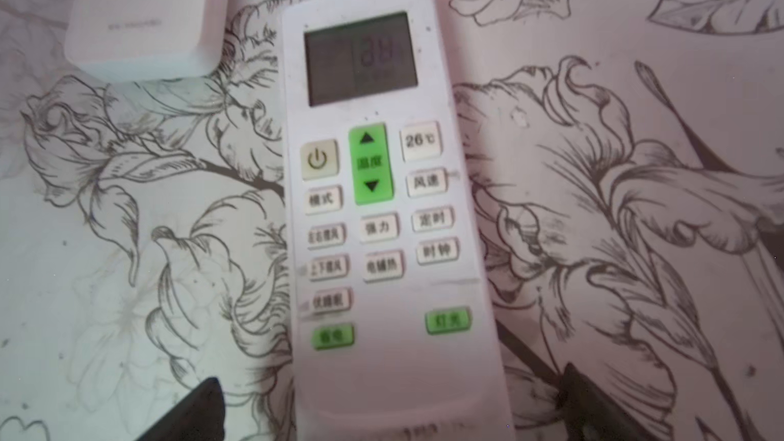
sideways move needed to align with the white remote control at pixel 401,398 (mm)? Roughly is fine. Reply in plain English.
The side-to-side move that centers the gripper on the white remote control at pixel 401,398 is 4 millimetres to the right.
What's the camera depth reading for the white remote control at pixel 401,398 (mm)? Roughly is fine. Reply in plain English.
From the lens, the white remote control at pixel 401,398 is about 89 millimetres away.
